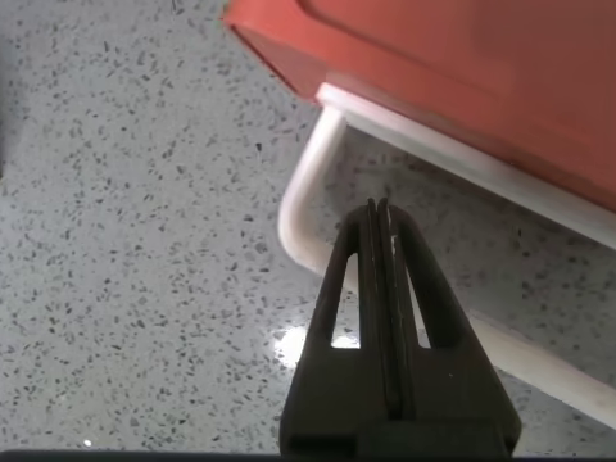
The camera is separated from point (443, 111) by 3.5 in.
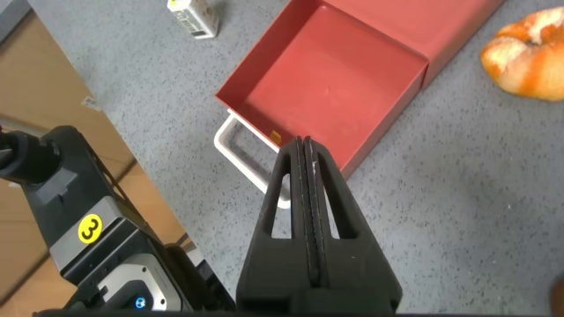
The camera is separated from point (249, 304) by 2.5 in.
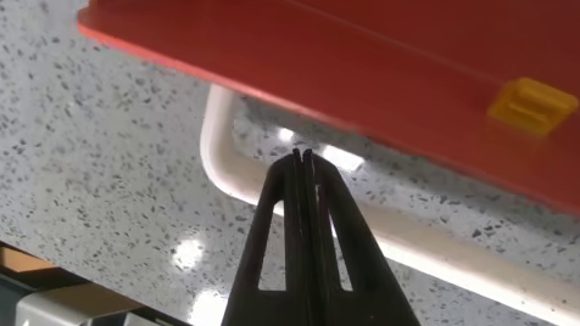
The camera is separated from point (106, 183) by 7.3 in.
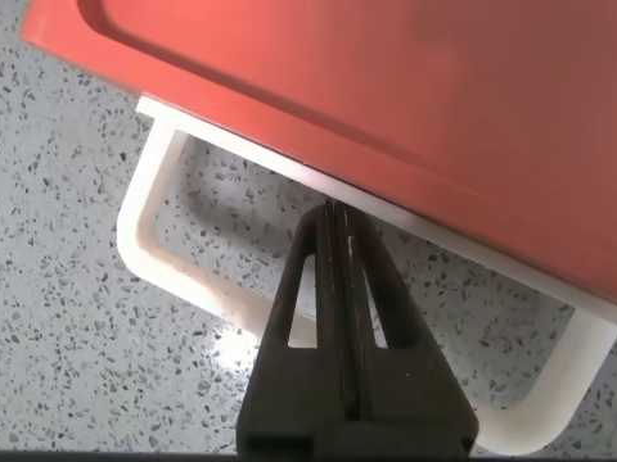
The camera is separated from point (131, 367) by 7.1 in.
